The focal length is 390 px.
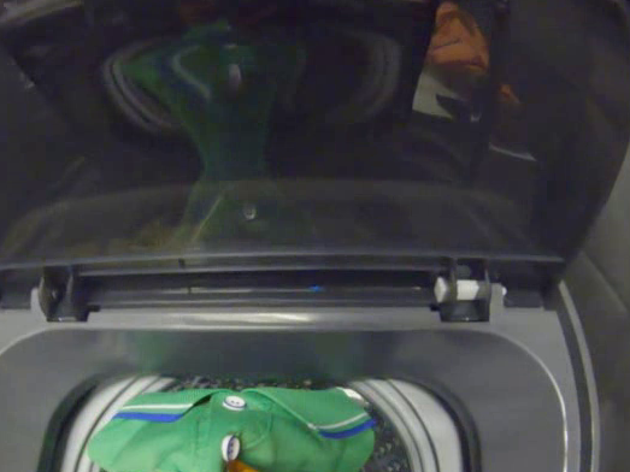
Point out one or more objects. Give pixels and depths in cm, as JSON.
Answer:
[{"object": "washing machine", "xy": [513, 414], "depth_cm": 18.2}]

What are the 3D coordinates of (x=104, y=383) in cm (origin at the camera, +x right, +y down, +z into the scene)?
(-14.5, 11.6, 22.2)

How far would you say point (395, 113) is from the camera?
148 millimetres

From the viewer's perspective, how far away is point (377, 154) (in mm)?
162

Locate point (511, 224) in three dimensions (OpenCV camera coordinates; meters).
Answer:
(0.107, -0.013, 0.189)

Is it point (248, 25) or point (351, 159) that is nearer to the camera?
point (248, 25)

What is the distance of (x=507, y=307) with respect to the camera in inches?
8.14

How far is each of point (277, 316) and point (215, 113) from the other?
0.395ft

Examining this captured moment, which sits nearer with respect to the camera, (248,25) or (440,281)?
(248,25)

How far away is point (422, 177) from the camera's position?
0.557ft

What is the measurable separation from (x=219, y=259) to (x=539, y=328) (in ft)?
0.62

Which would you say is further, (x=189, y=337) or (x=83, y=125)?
(x=189, y=337)

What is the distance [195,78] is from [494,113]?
121 millimetres

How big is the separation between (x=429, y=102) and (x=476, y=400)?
19.0cm

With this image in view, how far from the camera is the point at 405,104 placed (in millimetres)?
145

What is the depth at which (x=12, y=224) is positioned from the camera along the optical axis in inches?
6.40

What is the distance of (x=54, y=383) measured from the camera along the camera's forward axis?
19.6cm

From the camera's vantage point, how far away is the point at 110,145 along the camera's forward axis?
0.475 ft
